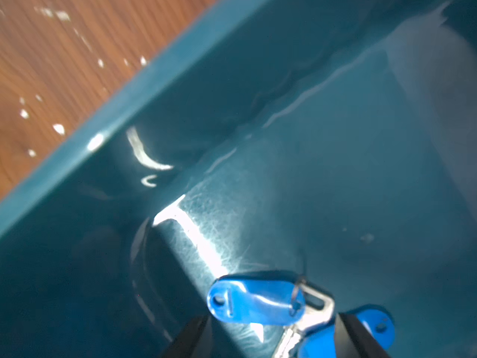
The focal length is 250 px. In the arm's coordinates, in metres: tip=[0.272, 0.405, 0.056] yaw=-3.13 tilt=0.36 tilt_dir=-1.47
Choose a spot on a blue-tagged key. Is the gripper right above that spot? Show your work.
Blue-tagged key: at (242, 300)
Going straight down, the gripper lands at: (276, 295)
Error right in the image ≈ -0.017 m
Error up in the image ≈ -0.003 m
Image right, in the arm's axes = (cos(yaw), sin(yaw)) = (cos(-3.13), sin(-3.13)) = (-1.000, -0.012)
Image up, in the arm's axes = (-sin(yaw), cos(yaw)) = (0.012, -1.000)
Move = error right × image right + error up × image up = -0.017 × (-1.000, -0.012) + (-0.003) × (0.012, -1.000) = (0.017, 0.003) m
Target = tip + move = (0.272, 0.405) + (0.017, 0.003) = (0.289, 0.408) m
Length of the move = √(0.017² + 0.003²) = 0.017 m
Lined up (within 0.02 m)? 0.017 < 0.02, so yes
